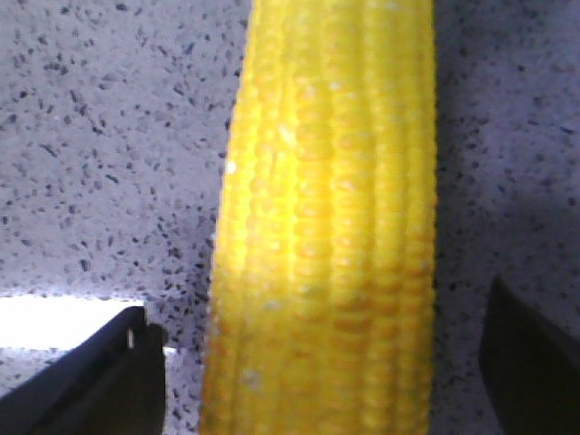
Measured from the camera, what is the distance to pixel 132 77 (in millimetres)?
152

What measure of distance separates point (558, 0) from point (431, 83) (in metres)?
0.062

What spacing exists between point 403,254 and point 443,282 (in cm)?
4.7

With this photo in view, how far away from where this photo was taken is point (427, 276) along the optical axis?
0.114 meters

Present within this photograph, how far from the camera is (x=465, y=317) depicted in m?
0.151

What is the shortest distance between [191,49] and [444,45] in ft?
0.232

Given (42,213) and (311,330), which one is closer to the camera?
(311,330)

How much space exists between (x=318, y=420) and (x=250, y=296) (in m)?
0.027

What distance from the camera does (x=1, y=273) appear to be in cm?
15.5

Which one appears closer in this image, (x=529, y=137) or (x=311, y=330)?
(x=311, y=330)

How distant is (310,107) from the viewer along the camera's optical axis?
0.107m

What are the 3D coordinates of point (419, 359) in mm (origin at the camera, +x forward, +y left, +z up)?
(111, -26, -29)

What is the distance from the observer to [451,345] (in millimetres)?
151

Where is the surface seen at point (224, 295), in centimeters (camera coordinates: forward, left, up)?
(11.6, 1.4, -1.6)

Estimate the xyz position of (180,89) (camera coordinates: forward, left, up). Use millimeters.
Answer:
(151, 31, 36)

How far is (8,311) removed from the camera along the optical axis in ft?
0.509

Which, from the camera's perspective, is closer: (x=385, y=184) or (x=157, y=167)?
(x=385, y=184)

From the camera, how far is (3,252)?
155 mm

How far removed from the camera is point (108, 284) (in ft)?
0.505

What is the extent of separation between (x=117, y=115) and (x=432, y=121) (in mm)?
87
